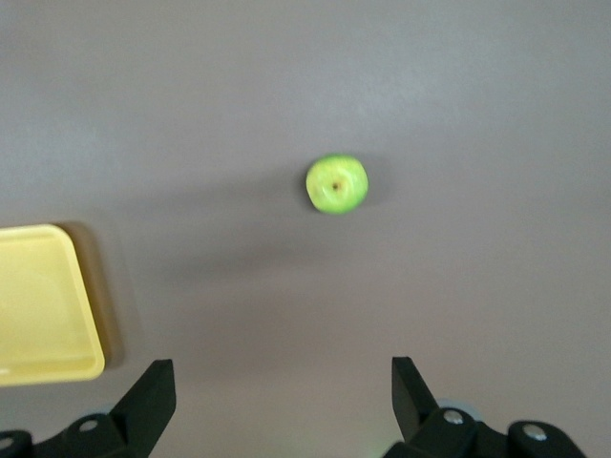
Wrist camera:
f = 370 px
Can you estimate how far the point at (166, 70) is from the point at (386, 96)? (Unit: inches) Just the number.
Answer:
11.9
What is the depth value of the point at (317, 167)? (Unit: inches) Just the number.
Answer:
18.8
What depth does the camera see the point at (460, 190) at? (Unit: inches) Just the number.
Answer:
20.6
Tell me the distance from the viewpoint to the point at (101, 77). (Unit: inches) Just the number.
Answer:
20.1
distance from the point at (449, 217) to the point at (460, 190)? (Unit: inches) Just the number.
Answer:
1.6
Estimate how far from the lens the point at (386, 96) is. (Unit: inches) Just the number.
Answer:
19.6
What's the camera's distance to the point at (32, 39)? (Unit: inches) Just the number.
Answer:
19.8
